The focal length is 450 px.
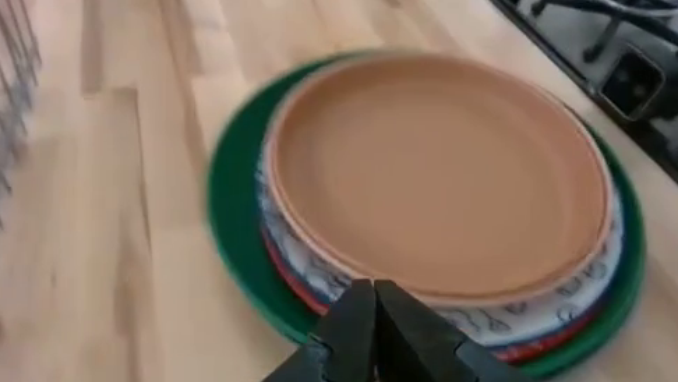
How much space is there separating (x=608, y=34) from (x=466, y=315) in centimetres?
223.0

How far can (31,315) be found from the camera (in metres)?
0.242

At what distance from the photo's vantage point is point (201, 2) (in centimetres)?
46.8

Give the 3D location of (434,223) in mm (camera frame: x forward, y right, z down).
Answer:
(265, 56, 19)

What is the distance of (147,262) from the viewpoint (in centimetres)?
26.7

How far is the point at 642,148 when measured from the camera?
0.354m

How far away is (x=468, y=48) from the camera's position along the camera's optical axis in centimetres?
43.3

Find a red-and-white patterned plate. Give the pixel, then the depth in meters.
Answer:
[535,346], 0.205 meters

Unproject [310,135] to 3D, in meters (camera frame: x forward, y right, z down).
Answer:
(0.290, -0.018, -0.035)

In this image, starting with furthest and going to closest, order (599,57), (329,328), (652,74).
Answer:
(599,57), (652,74), (329,328)

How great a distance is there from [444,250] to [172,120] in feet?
0.752

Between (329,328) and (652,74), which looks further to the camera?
(652,74)

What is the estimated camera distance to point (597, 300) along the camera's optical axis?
0.730 feet

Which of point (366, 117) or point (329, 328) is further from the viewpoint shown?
point (366, 117)

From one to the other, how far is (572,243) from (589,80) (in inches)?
8.64

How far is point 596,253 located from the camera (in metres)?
0.232

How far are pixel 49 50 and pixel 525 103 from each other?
400mm

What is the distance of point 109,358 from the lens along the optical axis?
22.8 cm
